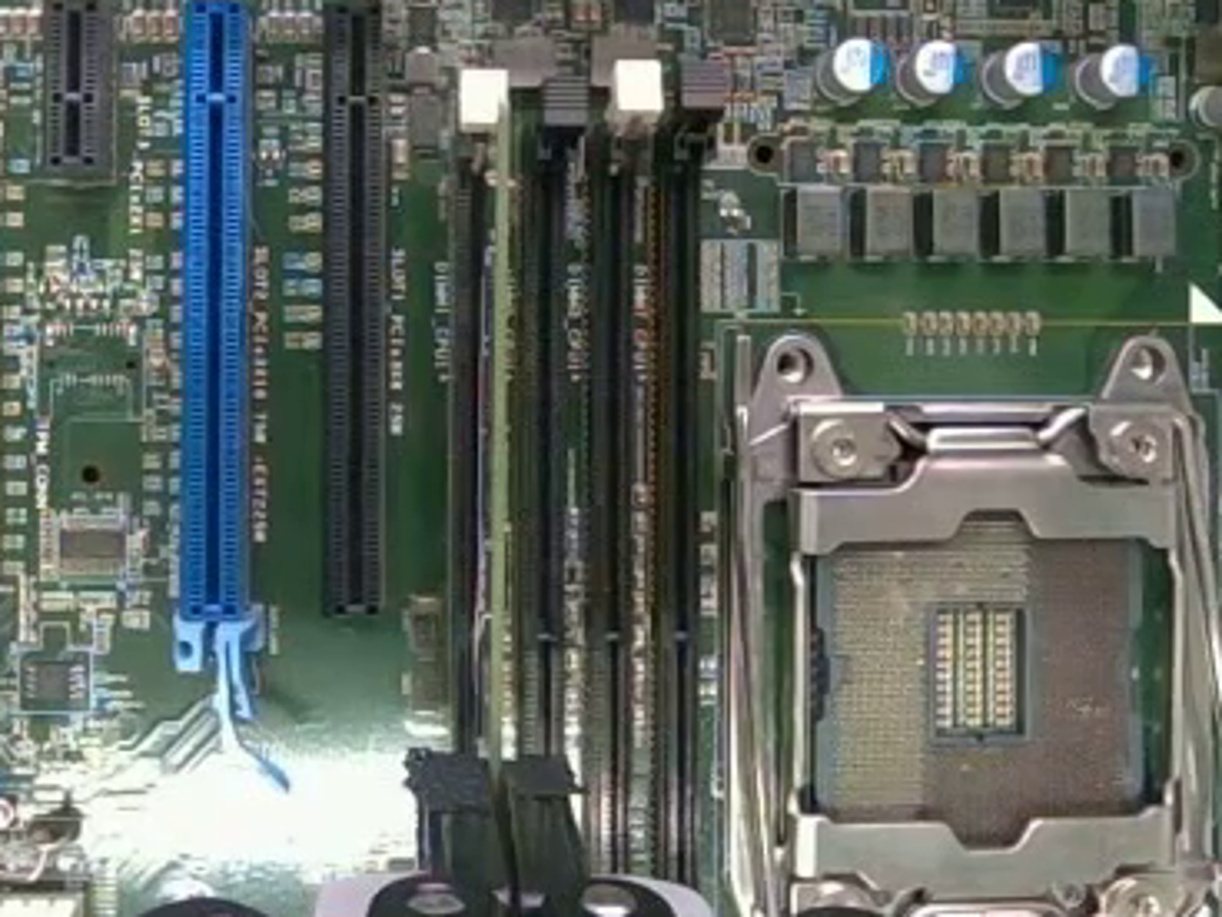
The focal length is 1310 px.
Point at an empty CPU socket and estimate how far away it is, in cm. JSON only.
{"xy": [981, 642], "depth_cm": 19.9}
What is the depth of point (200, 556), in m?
0.19
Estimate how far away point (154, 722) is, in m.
0.20
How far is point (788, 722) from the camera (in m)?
0.20
